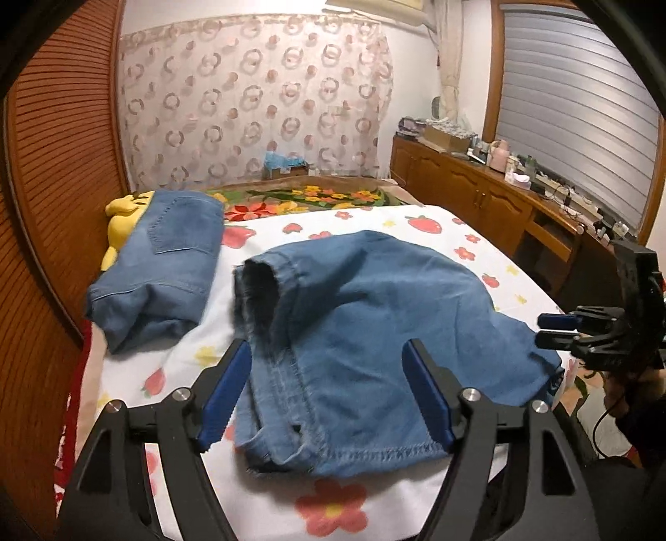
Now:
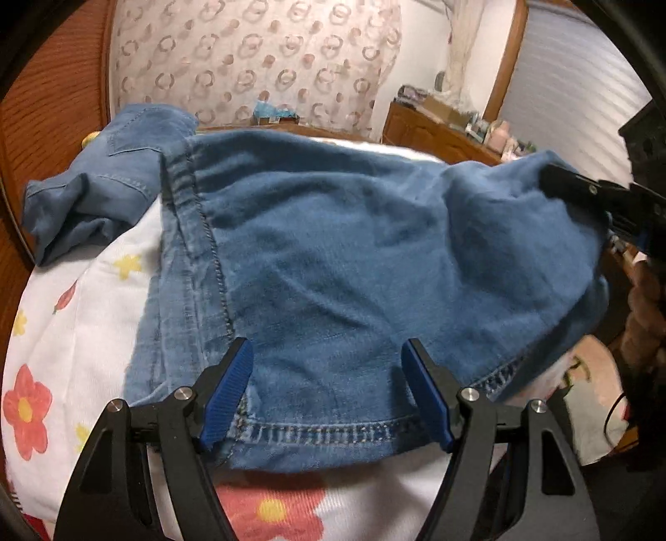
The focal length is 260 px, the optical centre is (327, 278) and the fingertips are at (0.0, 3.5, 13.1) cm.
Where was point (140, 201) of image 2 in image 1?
[201, 302]
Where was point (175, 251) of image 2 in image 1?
[256, 341]
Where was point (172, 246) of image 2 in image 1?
[253, 337]
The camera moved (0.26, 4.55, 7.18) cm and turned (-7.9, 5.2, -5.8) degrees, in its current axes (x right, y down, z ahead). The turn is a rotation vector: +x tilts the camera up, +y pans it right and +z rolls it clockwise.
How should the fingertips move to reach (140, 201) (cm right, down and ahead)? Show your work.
Match in image 1: (201, 302)
Lens distortion: too large to triangulate
Depth by eye ≈ 18.3 cm
Right of the camera ≈ -17.0 cm
Down from the camera ≈ -7.0 cm
From the fingertips = (right, down, depth) - fingertips = (-17.0, -7.0, 18.3) - (0.0, 3.5, 13.1) = (-17.0, -10.5, 5.2) cm
Is that point where the fingertips would close? no
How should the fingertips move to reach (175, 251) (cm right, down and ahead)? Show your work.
Match in image 1: (256, 341)
Lens distortion: too large to triangulate
Depth by eye ≈ 13.7 cm
Right of the camera ≈ -9.2 cm
Down from the camera ≈ -1.6 cm
From the fingertips = (right, down, depth) - fingertips = (-9.2, -1.6, 13.7) - (0.0, 3.5, 13.1) = (-9.2, -5.1, 0.6) cm
Is that point where the fingertips would close? no
